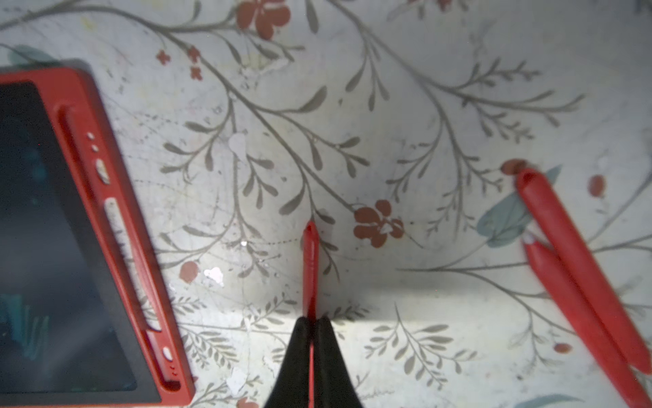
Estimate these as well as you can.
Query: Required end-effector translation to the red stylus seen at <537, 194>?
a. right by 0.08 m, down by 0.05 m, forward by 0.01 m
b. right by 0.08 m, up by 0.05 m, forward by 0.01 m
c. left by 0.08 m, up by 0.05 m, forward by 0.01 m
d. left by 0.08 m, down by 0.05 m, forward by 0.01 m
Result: b
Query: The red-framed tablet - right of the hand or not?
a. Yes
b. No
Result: b
